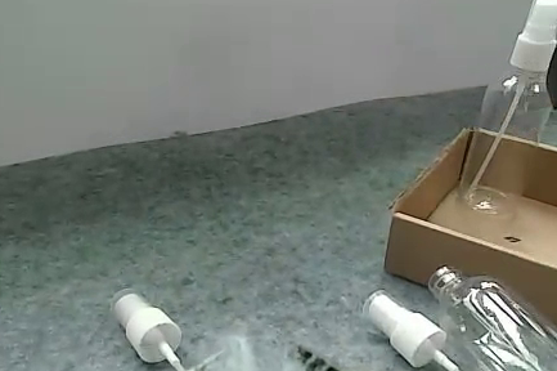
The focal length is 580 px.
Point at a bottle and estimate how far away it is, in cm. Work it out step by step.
Location: (516, 110)
Endpoints: (487, 91), (550, 112)
Span in pixels = √((550 − 487)² + (112 − 91)²) = 66 px
Physical span ≈ 4.1 cm
Distance from the camera = focal length × physical span / span in pixels = 580 × 4.1 / 66 = 36.0 cm
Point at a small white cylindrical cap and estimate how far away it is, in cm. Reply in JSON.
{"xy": [535, 45], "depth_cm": 34.4}
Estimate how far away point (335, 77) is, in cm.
53.8
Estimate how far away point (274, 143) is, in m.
0.490
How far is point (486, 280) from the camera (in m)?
0.306
